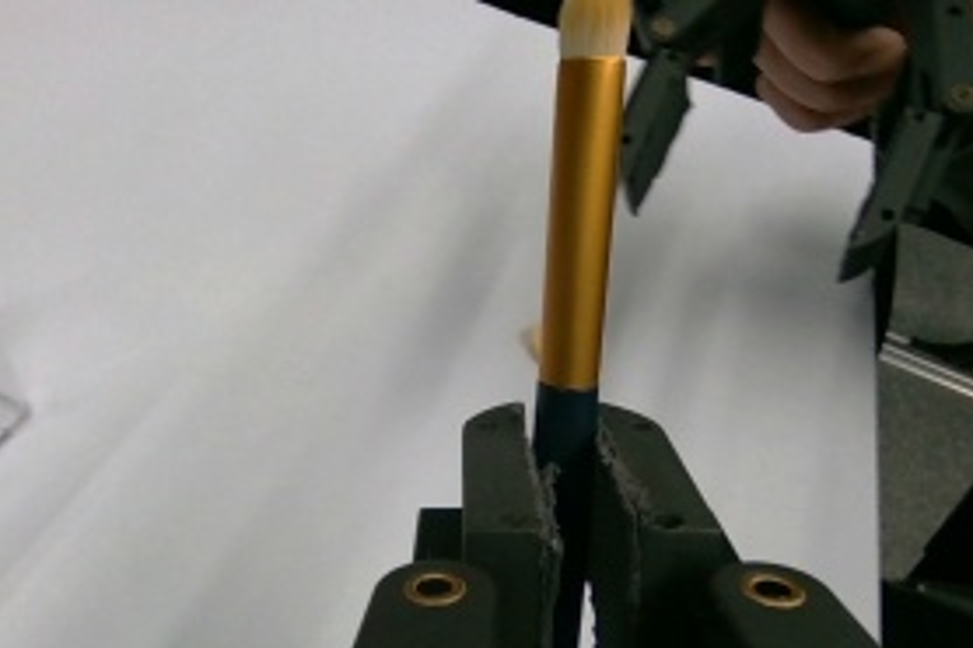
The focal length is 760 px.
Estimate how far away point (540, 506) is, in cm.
8.2
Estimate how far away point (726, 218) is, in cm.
40.8
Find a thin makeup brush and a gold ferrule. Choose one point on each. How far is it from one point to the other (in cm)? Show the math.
Thin makeup brush: pixel (568, 373), depth ~ 9.2 cm
Gold ferrule: pixel (589, 78), depth ~ 8.6 cm
Gap in the image plane ~ 3.3 cm
Depth gap = 9.2 - 8.6 = 0.6 cm
Distance = sqrt(gap in the image plane**2 + depth gap**2) = sqrt(3.3**2 + 0.6**2) = 3.4 cm
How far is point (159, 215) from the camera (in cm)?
32.4
